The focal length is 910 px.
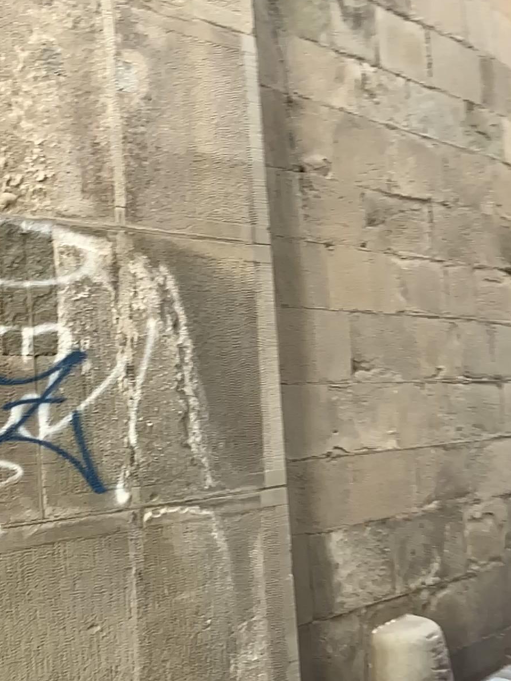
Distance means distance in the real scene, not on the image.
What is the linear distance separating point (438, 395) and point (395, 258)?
2.28ft

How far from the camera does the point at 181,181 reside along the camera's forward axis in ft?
10.3

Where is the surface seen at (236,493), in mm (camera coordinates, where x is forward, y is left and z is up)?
(3194, 64, -541)

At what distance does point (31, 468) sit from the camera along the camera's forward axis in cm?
262

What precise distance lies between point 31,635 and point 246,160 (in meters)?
1.81

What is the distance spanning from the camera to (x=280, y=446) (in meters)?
3.43

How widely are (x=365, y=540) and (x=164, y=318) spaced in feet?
4.85

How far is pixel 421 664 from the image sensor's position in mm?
3702

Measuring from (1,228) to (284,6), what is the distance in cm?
176

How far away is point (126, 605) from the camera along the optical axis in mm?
2809

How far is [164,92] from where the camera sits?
311cm

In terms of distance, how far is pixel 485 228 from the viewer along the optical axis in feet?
16.1

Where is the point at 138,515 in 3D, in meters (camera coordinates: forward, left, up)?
(2.87, 0.37, -0.56)

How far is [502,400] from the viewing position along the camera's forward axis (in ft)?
15.9

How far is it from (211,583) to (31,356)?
1021 millimetres

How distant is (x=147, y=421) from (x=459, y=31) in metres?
3.02

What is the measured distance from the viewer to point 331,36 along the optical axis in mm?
4005

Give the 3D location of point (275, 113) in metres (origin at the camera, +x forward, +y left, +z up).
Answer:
(3.69, -0.08, 0.89)
